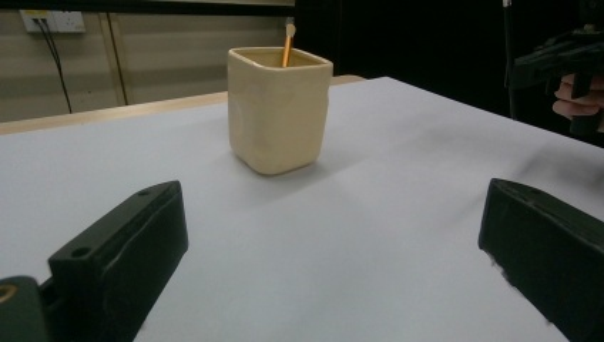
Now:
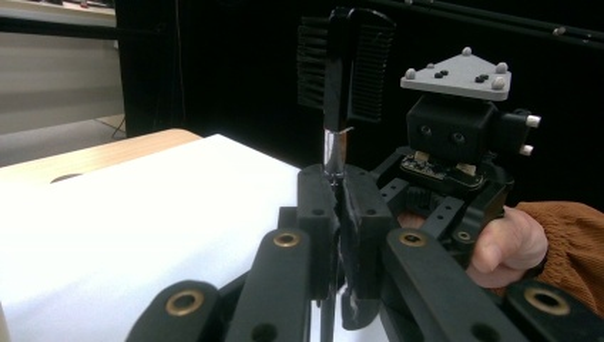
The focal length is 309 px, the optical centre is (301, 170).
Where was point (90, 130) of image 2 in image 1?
hidden
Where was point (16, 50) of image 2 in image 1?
[225, 33]
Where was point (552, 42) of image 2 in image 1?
out of view
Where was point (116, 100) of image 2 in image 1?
hidden
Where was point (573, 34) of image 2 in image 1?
out of view
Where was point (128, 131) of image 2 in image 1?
hidden
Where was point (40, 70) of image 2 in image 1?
[236, 47]
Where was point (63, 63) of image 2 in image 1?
[250, 41]
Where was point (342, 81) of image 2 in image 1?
moved
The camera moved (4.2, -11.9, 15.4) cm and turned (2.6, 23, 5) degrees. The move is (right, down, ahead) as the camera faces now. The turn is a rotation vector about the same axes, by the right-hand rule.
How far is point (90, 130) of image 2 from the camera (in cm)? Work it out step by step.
Same point in image 1: hidden, so can't triangulate
Estimated depth ≈ 173.0 cm
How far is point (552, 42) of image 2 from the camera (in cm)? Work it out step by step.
Same point in image 1: out of view, so can't triangulate
Estimated depth ≈ 79.0 cm
